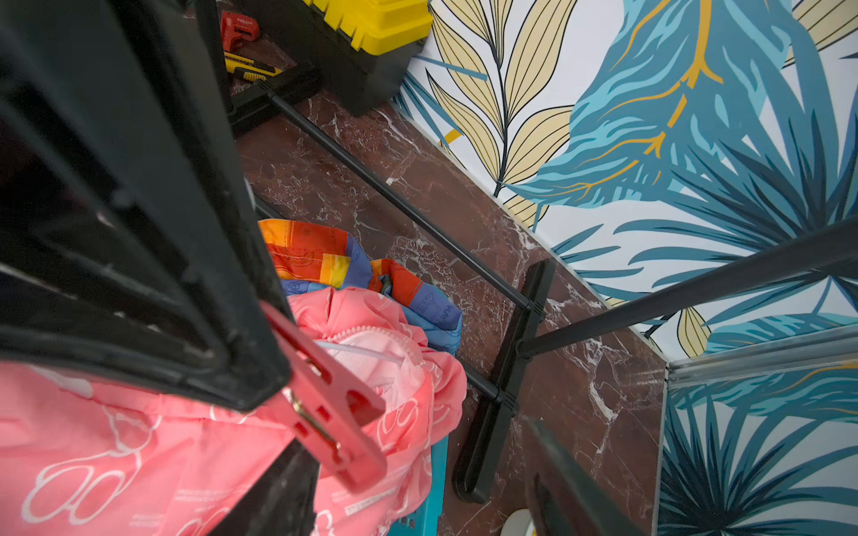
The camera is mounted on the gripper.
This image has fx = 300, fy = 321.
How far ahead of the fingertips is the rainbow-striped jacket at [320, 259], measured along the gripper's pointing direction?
Something like 20.5 cm.
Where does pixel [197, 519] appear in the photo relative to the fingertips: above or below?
In the photo, pixel [197, 519] is below the fingertips.
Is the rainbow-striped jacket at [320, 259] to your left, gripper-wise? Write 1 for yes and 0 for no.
1
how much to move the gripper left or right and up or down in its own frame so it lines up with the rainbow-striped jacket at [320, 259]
Shift 10.3 cm left and 4.2 cm down.
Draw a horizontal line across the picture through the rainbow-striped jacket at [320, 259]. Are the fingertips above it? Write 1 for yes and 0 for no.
0.
